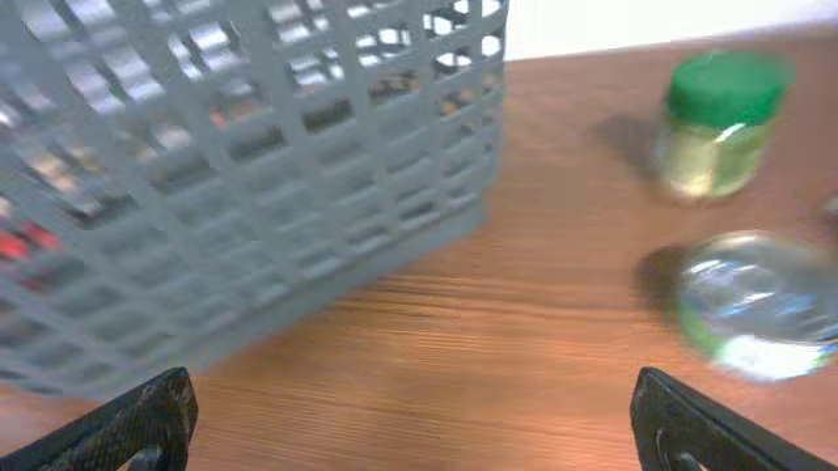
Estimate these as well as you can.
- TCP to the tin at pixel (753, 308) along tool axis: 11 centimetres
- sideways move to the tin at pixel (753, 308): right: 17 centimetres
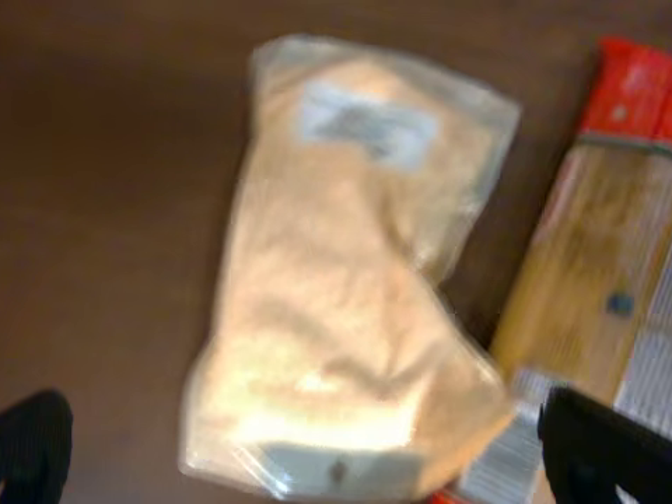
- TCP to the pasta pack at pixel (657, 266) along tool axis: 11 centimetres
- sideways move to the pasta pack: right: 15 centimetres
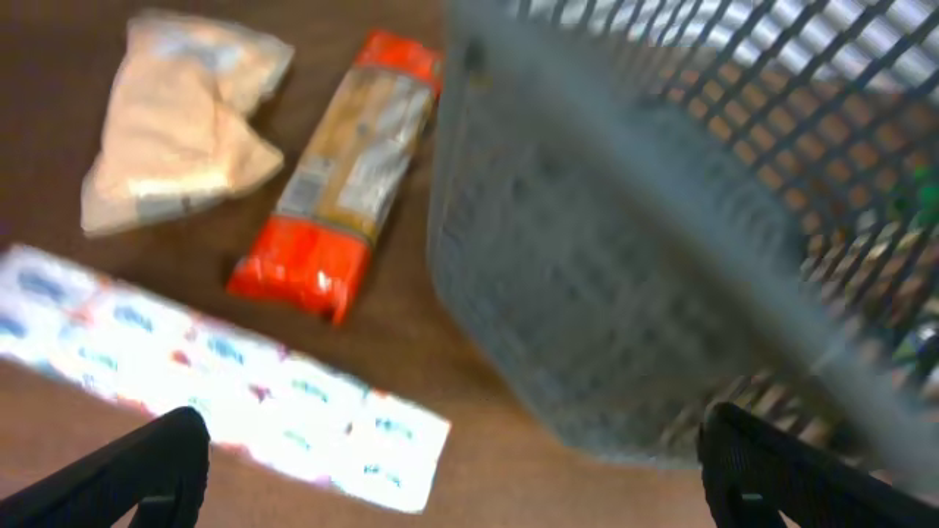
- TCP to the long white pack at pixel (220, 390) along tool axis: 14 centimetres
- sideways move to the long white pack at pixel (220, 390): left: 14 centimetres
